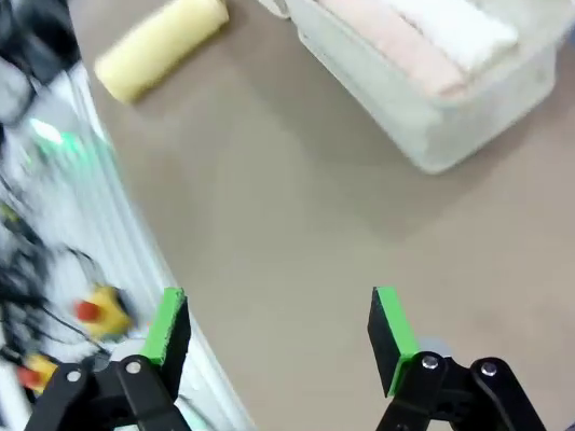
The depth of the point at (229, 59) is 0.53 m.
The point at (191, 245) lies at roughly 0.48 m from the camera.
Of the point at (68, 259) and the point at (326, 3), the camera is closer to the point at (326, 3).
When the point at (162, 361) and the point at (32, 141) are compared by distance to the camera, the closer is the point at (162, 361).
